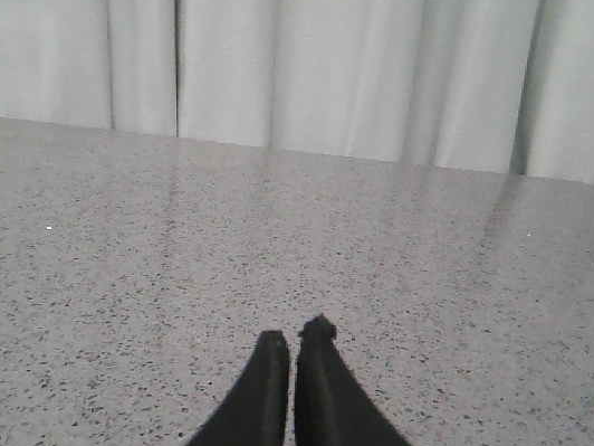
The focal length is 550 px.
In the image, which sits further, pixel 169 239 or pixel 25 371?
pixel 169 239

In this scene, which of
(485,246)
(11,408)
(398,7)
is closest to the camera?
(11,408)

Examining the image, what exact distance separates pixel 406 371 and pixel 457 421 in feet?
0.12

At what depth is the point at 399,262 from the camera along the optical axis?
40.1 cm

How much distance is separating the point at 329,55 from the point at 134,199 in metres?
0.30

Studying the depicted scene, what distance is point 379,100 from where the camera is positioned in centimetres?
62.4

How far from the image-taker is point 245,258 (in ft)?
1.23

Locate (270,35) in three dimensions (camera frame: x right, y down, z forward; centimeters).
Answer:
(-2.9, -20.7, 60.6)

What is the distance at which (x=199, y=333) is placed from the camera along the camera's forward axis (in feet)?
0.95

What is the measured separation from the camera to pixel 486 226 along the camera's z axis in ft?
1.61

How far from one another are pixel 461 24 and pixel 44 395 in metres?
0.56

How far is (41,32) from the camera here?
23.02 inches

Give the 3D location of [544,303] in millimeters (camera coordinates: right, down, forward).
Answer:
(164, 53, 369)

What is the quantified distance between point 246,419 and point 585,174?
2.292 ft

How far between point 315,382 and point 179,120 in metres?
0.57

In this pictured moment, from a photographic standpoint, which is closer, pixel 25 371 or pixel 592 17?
pixel 25 371

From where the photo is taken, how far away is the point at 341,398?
0.09 meters

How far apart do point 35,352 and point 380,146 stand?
47.3cm

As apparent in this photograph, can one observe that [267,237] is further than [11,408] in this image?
Yes

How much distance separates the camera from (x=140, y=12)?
581mm

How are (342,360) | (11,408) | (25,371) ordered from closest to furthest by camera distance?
(342,360)
(11,408)
(25,371)

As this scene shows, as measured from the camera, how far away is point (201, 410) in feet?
0.78

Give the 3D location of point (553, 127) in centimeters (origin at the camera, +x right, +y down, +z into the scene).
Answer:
(30.4, -11.3, 65.7)
